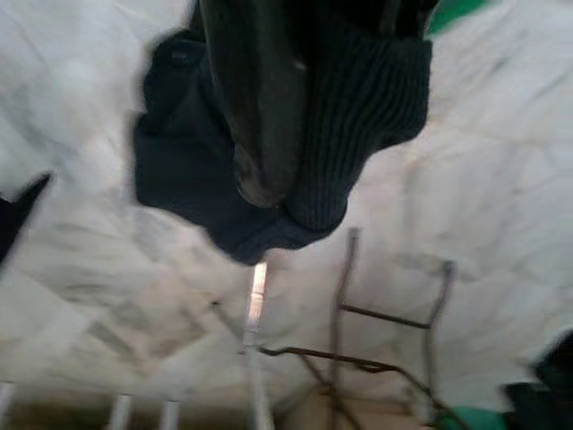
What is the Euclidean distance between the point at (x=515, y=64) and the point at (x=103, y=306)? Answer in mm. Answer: 1291
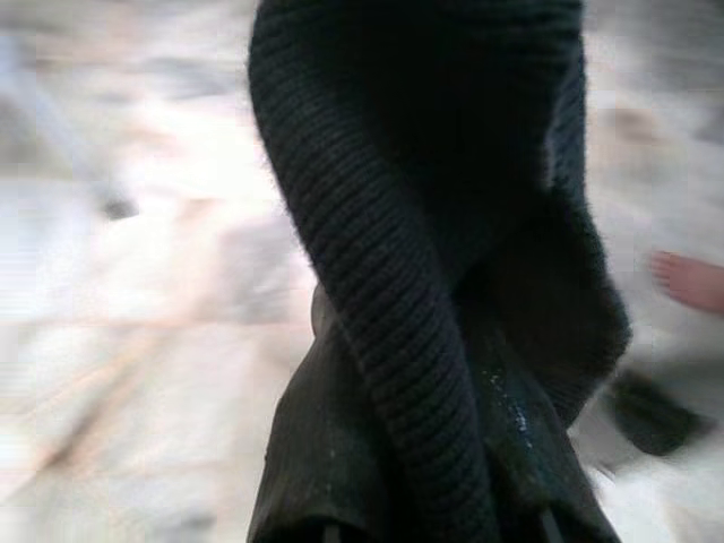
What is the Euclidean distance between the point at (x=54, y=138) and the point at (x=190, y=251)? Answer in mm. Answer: 365
